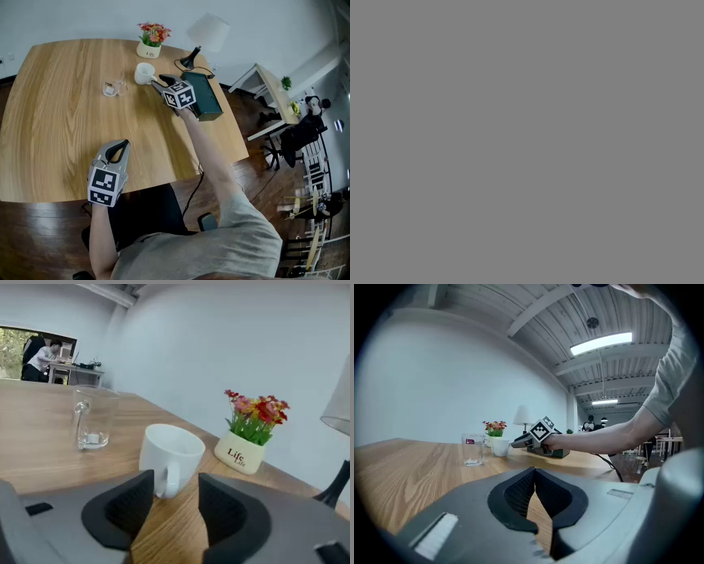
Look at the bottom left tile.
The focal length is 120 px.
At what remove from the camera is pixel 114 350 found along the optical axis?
2.336 m

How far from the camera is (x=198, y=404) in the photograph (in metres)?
1.063

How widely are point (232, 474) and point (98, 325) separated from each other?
3872mm

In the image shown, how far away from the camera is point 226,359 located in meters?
0.854

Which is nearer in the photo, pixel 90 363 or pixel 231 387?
pixel 231 387

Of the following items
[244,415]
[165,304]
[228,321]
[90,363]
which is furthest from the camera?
[90,363]

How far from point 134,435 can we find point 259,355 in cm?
95.4

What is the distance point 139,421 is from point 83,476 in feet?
0.886

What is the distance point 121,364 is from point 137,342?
56.8 centimetres

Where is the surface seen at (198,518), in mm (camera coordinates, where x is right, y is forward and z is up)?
(30, 133, -119)

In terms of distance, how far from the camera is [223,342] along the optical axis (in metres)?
0.852

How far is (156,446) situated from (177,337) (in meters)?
1.439

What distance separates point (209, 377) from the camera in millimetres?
972

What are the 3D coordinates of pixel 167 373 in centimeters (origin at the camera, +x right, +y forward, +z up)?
(-8.8, 130.4, 57.4)

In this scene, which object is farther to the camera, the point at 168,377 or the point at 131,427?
the point at 168,377

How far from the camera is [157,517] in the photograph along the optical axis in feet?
0.396

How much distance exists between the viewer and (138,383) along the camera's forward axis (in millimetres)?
1703

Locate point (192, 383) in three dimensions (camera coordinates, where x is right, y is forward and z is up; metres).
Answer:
(0.164, 1.093, 0.375)

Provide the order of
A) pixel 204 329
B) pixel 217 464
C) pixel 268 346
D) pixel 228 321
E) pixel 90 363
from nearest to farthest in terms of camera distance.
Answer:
pixel 217 464 < pixel 268 346 < pixel 228 321 < pixel 204 329 < pixel 90 363

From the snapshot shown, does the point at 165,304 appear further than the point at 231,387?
Yes

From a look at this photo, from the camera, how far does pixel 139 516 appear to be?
8.6cm

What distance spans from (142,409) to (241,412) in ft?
1.337

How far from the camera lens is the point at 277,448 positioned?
2.188 feet
